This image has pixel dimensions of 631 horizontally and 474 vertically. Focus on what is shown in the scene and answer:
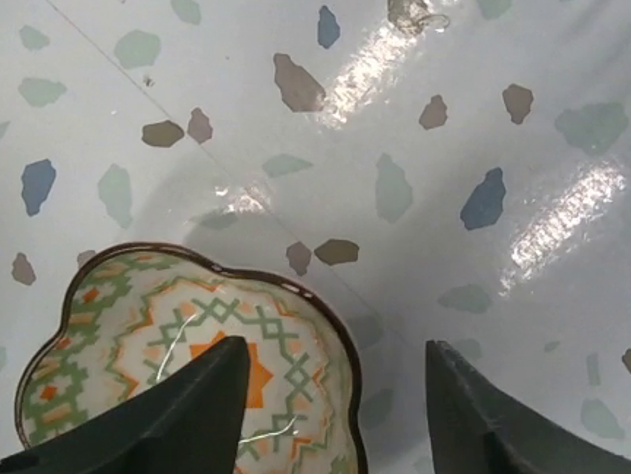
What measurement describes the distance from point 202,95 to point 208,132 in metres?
0.011

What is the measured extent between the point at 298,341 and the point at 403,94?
0.083 meters

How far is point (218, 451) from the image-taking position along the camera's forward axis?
0.367ft

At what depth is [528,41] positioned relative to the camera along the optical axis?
159mm

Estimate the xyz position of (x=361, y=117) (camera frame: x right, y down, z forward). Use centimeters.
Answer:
(1.4, -3.6, 17.2)

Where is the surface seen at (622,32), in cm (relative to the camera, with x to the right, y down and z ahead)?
(8.6, -5.7, 15.4)

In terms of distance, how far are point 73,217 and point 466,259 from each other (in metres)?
0.129

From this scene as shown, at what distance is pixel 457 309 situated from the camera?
174mm

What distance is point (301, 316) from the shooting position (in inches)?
7.04

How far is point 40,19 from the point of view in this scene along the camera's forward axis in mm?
189

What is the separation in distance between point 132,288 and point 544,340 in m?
0.126

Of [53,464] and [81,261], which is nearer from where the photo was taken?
[53,464]

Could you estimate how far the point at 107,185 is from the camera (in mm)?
192

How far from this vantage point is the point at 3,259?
0.668ft

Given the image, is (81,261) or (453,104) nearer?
(453,104)

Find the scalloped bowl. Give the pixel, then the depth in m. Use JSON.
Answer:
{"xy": [124, 329], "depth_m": 0.185}

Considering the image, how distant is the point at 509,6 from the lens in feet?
0.523

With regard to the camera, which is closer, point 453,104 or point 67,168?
point 453,104
